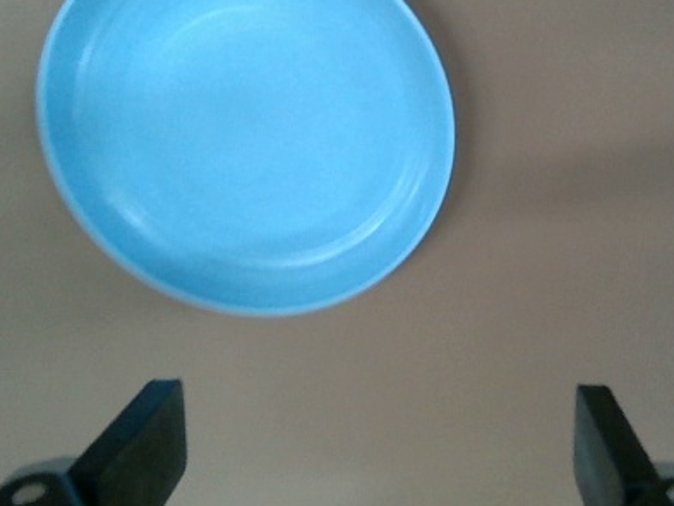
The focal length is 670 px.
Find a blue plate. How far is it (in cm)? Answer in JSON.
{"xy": [247, 129], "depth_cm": 33.3}
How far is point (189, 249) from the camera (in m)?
0.35
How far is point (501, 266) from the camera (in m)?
0.36
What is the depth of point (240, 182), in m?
0.34
